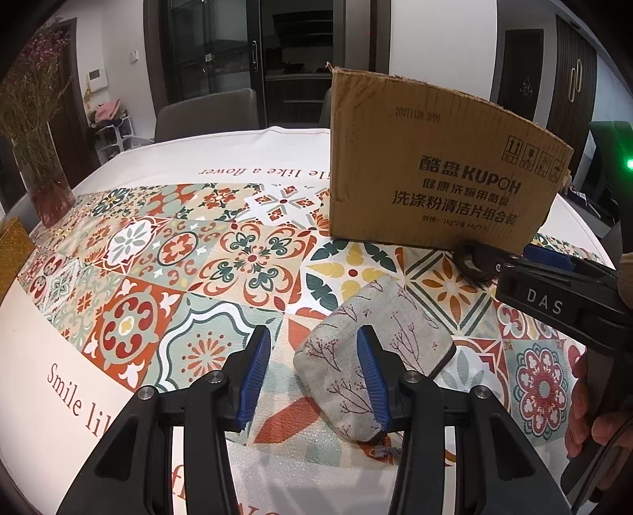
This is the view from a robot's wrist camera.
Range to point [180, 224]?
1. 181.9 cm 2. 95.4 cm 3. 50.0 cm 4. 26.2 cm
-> 4. 26.2 cm
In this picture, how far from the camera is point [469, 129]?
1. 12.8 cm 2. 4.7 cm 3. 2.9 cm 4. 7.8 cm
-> 1. 12.8 cm
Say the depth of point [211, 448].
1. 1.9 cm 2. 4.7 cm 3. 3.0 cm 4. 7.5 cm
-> 2. 4.7 cm
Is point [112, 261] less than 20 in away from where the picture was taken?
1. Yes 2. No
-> 1. Yes
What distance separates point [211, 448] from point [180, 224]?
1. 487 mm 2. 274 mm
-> 2. 274 mm
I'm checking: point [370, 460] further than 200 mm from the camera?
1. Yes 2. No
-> 2. No
